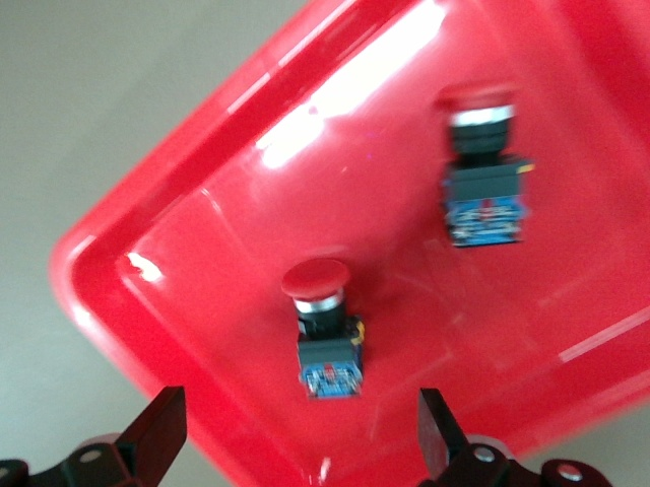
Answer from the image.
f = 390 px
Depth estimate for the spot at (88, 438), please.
300 mm or so.

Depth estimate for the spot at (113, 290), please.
248 mm or so.

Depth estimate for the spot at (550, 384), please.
231 mm or so.

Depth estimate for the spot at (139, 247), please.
248 mm or so.

